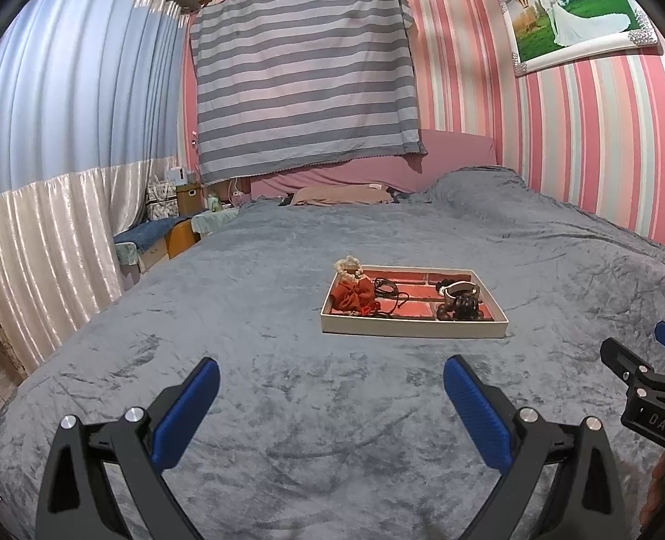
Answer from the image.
true distance the shallow cream tray at pixel <411, 328> to the point at <408, 142>: 1.72 meters
true distance the point at <557, 256> to the grey velvet bedspread at pixel <285, 407>: 0.80 meters
true distance the point at <552, 193> to the point at <116, 206>: 2.95 meters
true distance the red fabric pouch at pixel <352, 295> to the pink headboard at pixel <454, 150>: 1.89 meters
true distance the point at <256, 175> to the point at <137, 179>: 0.97 meters
camera range to the red fabric pouch at pixel <352, 295>: 0.52 meters
